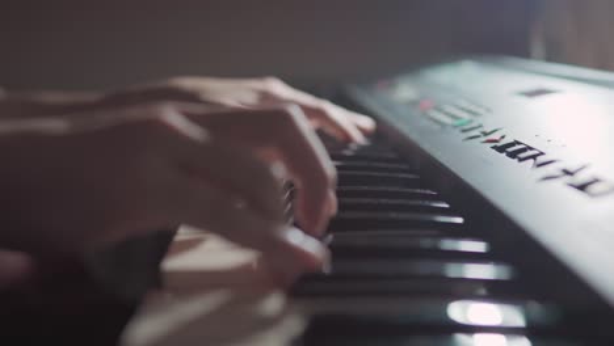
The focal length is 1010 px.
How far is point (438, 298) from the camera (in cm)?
36.7
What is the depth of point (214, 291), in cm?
38.4
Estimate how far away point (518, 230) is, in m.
0.390
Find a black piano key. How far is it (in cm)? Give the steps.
Pixel: (433, 313)
Endpoints: (307, 311), (562, 316)
Span in the image = sqrt((562 - 307)^2 + (316 - 311)^2) = 255 px
Physical span: about 9.0 cm
Distance = focal length * physical span / span in the image = 1010 * 9.0 / 255 = 35.6 cm
